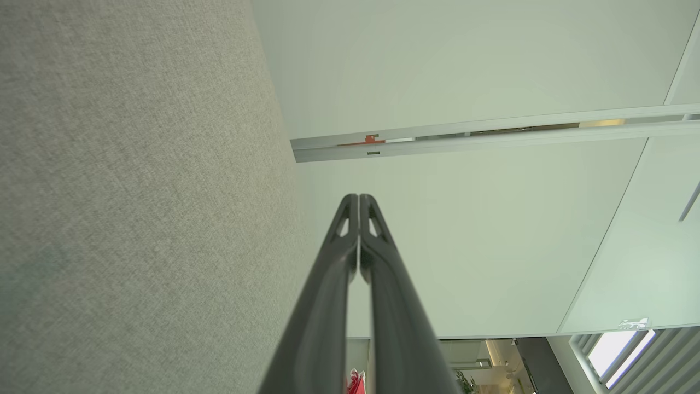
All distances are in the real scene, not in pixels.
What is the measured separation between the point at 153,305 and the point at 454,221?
0.85m

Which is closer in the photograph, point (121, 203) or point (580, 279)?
point (121, 203)

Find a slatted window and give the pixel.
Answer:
[617,355]

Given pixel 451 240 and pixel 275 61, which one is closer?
pixel 275 61

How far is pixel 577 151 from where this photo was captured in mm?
714

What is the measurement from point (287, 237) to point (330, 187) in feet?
1.57

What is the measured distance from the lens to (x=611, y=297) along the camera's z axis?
998mm

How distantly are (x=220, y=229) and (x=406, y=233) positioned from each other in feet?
2.50

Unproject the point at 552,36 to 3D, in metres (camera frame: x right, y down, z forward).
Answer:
(0.449, -0.336, 0.573)

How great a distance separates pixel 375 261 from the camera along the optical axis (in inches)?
2.90

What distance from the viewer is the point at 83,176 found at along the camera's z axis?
0.13 meters

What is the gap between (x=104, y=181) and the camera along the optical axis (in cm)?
13.7

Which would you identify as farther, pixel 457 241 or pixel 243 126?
pixel 457 241

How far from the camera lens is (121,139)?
0.15m

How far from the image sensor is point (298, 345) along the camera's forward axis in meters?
0.05

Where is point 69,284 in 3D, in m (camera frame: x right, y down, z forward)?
(-0.135, 0.047, 0.119)

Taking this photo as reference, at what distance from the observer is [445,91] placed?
0.66m

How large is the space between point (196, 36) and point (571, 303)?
4.708 feet
